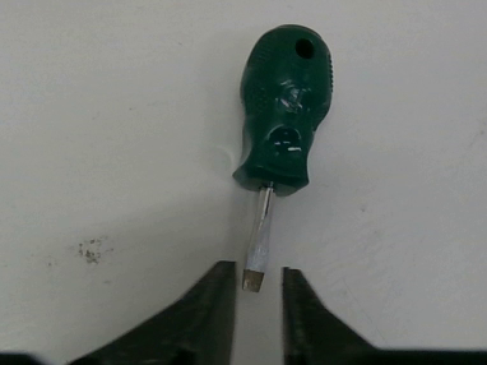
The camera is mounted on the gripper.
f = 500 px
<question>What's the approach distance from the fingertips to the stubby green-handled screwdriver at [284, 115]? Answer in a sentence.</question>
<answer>The remaining forward travel before the fingers are even with the stubby green-handled screwdriver at [284, 115] is 5.2 centimeters.</answer>
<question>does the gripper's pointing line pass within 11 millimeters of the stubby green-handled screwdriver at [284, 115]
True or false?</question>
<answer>false</answer>
